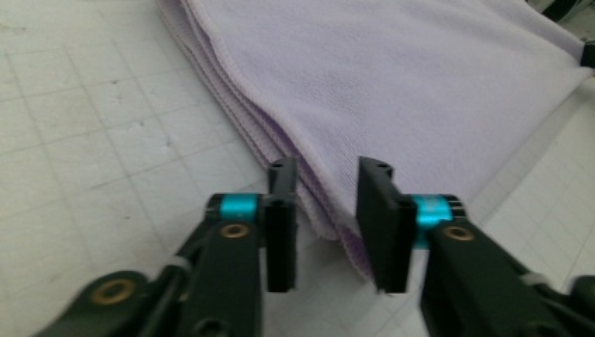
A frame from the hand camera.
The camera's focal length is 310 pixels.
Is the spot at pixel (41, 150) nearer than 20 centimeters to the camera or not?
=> yes
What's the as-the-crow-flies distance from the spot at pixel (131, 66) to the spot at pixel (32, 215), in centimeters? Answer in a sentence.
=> Measured point to point, the spot at pixel (131, 66) and the spot at pixel (32, 215) are 7.7 centimeters apart.
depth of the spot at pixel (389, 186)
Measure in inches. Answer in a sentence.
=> The z-distance from the camera to the spot at pixel (389, 186) is 3.3 inches.
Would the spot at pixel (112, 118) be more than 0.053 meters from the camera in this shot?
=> yes
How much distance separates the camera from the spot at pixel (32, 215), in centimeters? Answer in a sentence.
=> From where the picture was taken, the spot at pixel (32, 215) is about 9.5 centimeters away.
